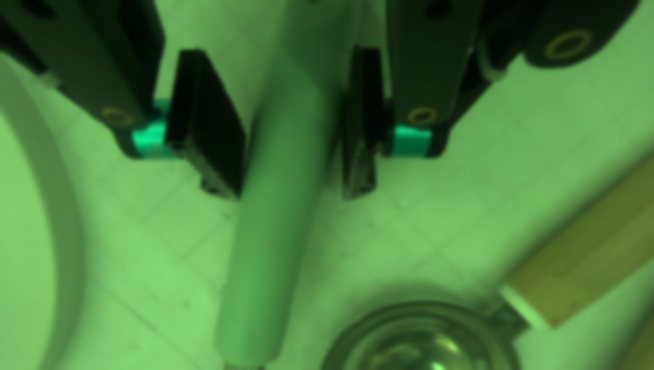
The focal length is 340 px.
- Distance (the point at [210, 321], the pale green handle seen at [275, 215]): 0.071 meters
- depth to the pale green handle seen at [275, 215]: 0.083 meters
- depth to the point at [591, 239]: 0.100 meters
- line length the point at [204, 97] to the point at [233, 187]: 0.023 meters
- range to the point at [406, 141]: 0.070 meters
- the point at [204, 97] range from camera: 0.070 meters
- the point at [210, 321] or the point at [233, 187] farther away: The point at [210, 321]
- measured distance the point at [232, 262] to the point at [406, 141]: 0.055 meters
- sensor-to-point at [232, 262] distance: 0.089 meters
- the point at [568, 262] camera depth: 0.101 meters
